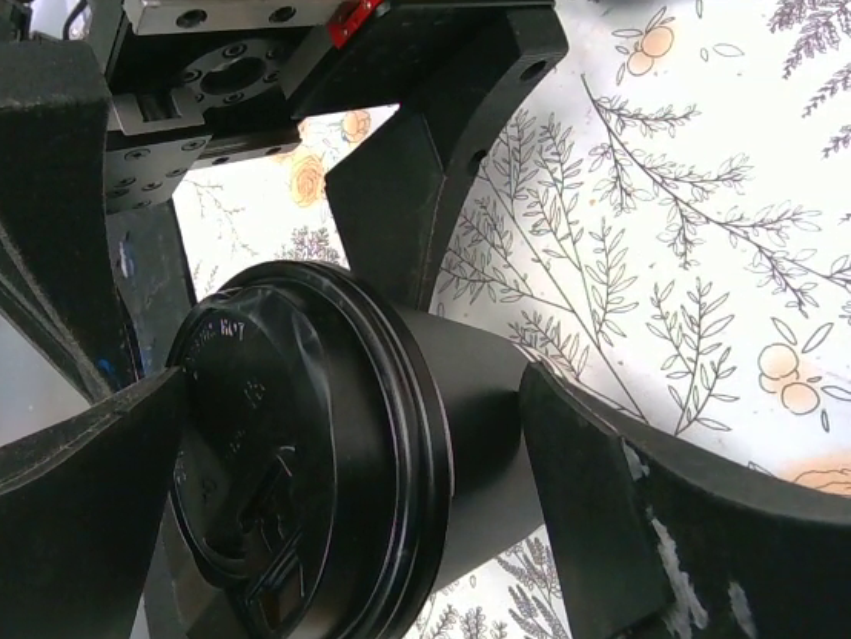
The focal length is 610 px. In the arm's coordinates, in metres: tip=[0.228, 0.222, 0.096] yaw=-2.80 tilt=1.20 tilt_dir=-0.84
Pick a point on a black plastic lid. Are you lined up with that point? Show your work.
Black plastic lid: at (314, 493)
Going straight down, the gripper lands at: (354, 382)
Error right in the picture ~ 0.019 m, after correcting for the viewing angle (in raw pixels, the point is left of the landing spot)
Error up in the picture ~ -0.022 m
Picture right, in the arm's axes = (cos(yaw), sin(yaw)) = (cos(-2.80), sin(-2.80)) = (-0.942, -0.335)
Picture up, in the arm's axes = (-sin(yaw), cos(yaw)) = (0.335, -0.942)
Move = error right * picture right + error up * picture up = 0.019 * (-0.942, -0.335) + (-0.022) * (0.335, -0.942) = (-0.025, 0.014) m
Goal = tip + move = (0.228, 0.222) + (-0.025, 0.014) = (0.203, 0.236) m
Length of the move = sqrt((-0.025)**2 + 0.014**2) = 0.029 m
Lined up (within 0.02 m)? 0.029 >= 0.02, so no
